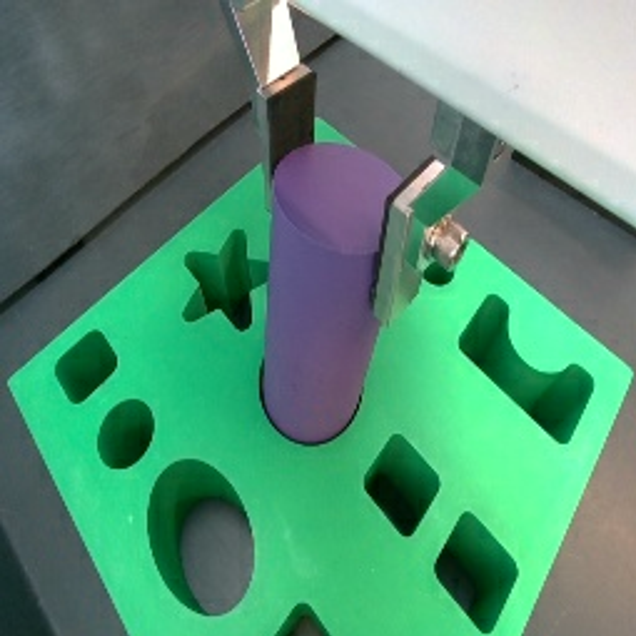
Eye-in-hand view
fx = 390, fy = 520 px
Operator: So how far away from us is the point at (115, 165) in this picture?
Robot: 30.9 centimetres
Operator: How far does the board at (148, 375) lie from the point of view of this shot?
Robot: 19.7 centimetres
Operator: How much distance separates the camera from the point at (589, 435)?
Robot: 18.6 centimetres
Operator: Compared with the cylinder at (313, 325), is the point at (390, 278) farther from the camera? Return a boolean.
Robot: false
Operator: What's the camera's distance to the point at (582, 375)?
Robot: 20.4 centimetres
Operator: Could you estimate how far the point at (619, 340) is from the camera?
Robot: 26.8 centimetres
Operator: What's the camera's distance to the point at (23, 564)?
Robot: 20.3 centimetres
